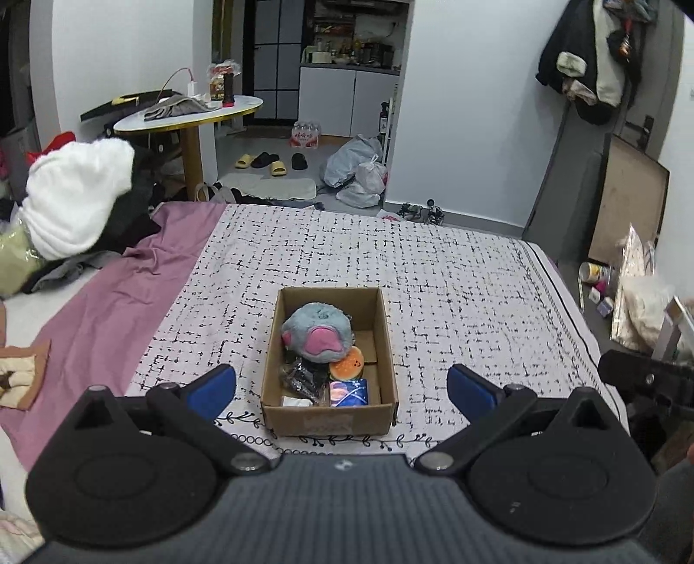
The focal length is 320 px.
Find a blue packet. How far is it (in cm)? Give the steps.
Position in the image: (349, 392)
Edge pixels: (330, 395), (367, 391)
Span in pixels = sqrt((367 - 330)^2 + (395 - 391)^2) = 37 px
Physical span ≈ 5.1 cm
Distance = focal length * physical span / span in pixels = 320 * 5.1 / 37 = 44.1 cm
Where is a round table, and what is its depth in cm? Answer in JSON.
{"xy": [191, 119], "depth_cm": 78.7}
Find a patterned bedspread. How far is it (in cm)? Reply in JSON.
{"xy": [433, 277], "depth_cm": 69.6}
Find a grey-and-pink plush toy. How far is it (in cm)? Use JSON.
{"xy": [316, 332], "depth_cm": 42.9}
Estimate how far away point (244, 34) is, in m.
2.430
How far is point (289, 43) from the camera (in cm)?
252.8
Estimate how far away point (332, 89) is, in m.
2.427
